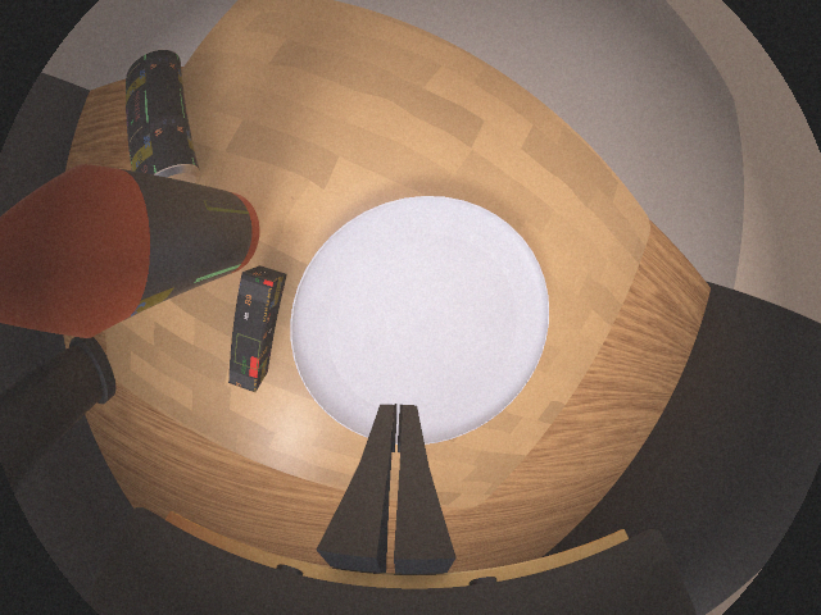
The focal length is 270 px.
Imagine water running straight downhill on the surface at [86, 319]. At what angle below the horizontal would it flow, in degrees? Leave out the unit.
64
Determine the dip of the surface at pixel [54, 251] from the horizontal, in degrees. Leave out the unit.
64
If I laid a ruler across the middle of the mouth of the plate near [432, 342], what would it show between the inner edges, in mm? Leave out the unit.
209
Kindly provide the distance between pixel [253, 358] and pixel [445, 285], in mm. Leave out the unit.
152
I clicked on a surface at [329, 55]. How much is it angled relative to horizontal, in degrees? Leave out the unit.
0
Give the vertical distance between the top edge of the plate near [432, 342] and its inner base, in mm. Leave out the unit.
13
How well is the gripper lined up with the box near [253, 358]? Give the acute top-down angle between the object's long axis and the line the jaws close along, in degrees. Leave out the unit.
71
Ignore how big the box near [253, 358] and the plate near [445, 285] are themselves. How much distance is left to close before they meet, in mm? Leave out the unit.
13
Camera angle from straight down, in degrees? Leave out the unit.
18
